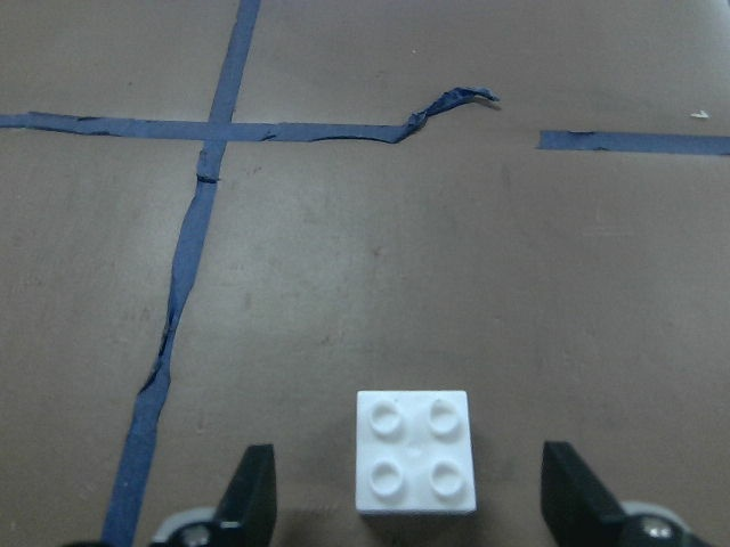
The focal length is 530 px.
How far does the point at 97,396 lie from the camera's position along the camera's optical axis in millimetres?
176

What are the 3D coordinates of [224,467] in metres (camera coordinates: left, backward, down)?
(0.046, -0.164, 0.062)

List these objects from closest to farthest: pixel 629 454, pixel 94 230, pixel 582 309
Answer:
pixel 629 454
pixel 582 309
pixel 94 230

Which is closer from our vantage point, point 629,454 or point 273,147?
point 629,454

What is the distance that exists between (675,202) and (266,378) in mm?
168

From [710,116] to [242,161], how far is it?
19.9 centimetres

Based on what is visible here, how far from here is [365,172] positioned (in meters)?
0.21

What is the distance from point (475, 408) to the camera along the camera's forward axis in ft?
0.56

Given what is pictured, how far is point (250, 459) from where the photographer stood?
0.14 metres

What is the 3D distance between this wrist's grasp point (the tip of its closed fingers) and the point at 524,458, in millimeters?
36

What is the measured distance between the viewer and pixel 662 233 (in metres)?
0.20

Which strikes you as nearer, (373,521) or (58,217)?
(373,521)

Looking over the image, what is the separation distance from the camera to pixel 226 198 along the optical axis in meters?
0.21

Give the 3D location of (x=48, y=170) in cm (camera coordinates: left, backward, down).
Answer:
(13.6, -22.1, -4.2)

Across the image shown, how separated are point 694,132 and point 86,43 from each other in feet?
0.93

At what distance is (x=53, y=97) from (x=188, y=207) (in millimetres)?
96

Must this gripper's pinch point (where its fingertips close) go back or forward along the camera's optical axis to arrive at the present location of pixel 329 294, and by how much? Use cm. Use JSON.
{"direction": "forward", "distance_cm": 3.1}

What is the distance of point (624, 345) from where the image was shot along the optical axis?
0.18 metres

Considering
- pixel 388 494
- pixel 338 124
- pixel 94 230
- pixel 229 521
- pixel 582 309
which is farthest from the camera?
pixel 338 124

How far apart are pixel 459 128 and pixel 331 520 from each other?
0.16 metres

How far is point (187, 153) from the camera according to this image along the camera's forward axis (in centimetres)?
22.3

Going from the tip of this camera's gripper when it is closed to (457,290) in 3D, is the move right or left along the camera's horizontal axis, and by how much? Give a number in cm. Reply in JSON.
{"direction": "right", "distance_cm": 2.0}

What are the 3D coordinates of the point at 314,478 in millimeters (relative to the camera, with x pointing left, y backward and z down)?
(18, -162, 64)

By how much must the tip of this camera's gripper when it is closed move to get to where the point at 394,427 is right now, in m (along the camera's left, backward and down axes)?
(0.005, 0.014, -0.016)

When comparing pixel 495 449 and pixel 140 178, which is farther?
pixel 140 178

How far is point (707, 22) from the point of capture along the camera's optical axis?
0.25 meters
